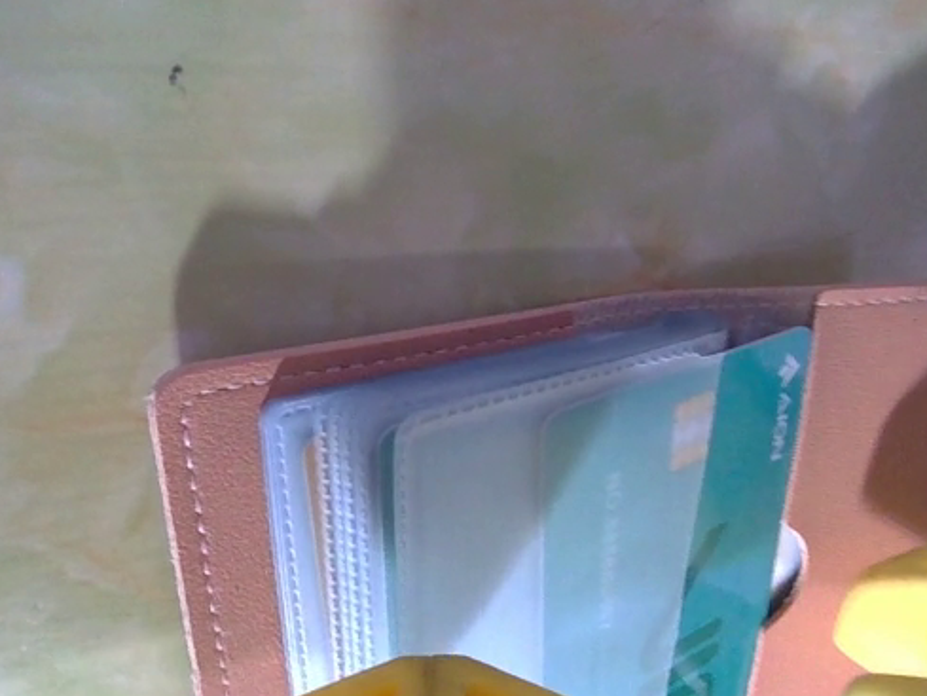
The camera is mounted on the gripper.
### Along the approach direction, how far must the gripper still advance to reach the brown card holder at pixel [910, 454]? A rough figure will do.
4 centimetres.

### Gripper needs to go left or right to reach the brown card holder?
Right.

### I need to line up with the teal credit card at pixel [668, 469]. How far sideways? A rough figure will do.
Right: 3 centimetres.

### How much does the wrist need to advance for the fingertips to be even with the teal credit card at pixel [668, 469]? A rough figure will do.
2 centimetres.

